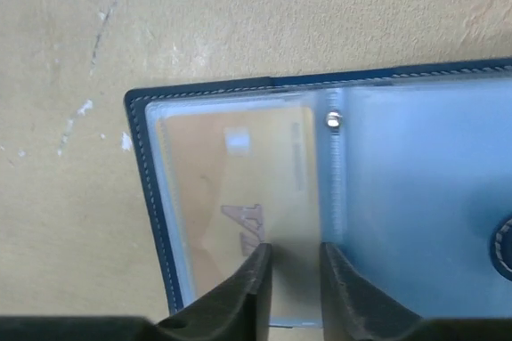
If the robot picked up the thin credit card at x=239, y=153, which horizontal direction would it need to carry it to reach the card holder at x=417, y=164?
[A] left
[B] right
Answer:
[B] right
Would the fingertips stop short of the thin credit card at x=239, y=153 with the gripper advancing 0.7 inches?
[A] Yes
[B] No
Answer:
[A] Yes
